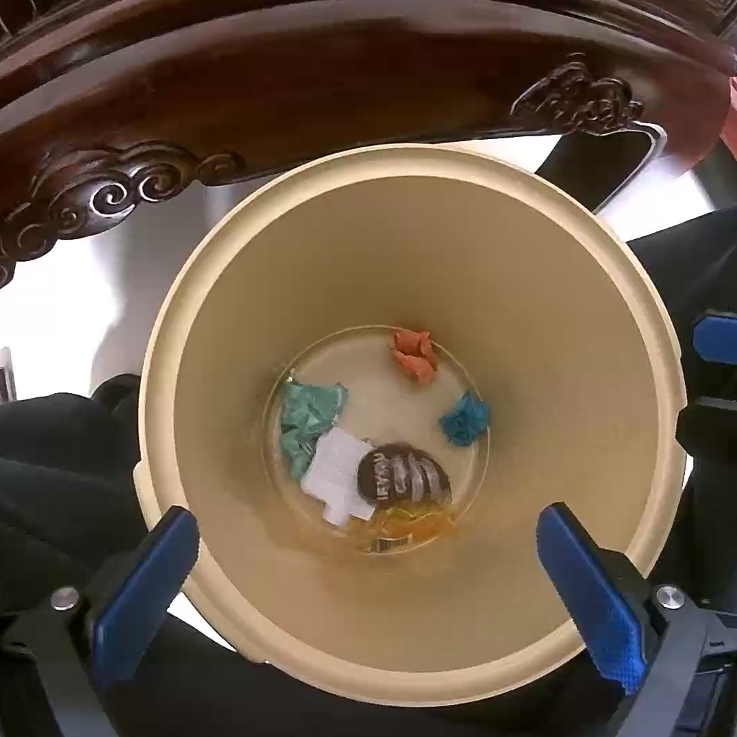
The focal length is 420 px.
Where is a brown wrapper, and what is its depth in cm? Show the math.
Pixel: (403, 475)
Edges: (357, 478), (445, 471)
Apparent size = sqrt((445 - 357)**2 + (478 - 471)**2) = 88 px
True size ~ 8.4 cm
Distance = focal length * true size / apparent size = 420 * 8.4 / 88 = 40.1 cm
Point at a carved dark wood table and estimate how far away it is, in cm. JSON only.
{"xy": [242, 92], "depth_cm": 13.8}
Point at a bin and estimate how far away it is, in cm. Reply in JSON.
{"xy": [592, 318], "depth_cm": 24.5}
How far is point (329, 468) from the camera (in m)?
0.391
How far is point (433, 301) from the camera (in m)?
0.370
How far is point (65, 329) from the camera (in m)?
0.403
